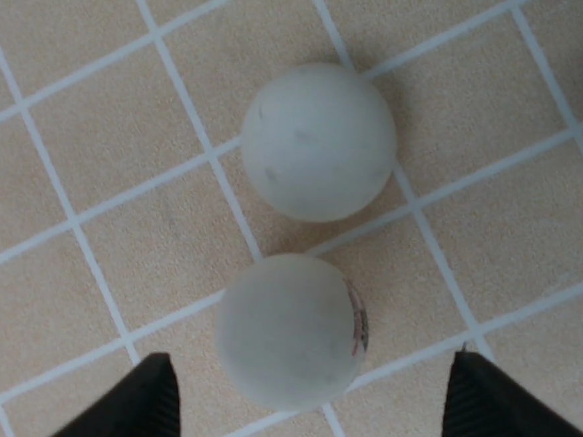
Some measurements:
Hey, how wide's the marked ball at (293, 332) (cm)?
3.7
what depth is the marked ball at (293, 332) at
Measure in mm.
137
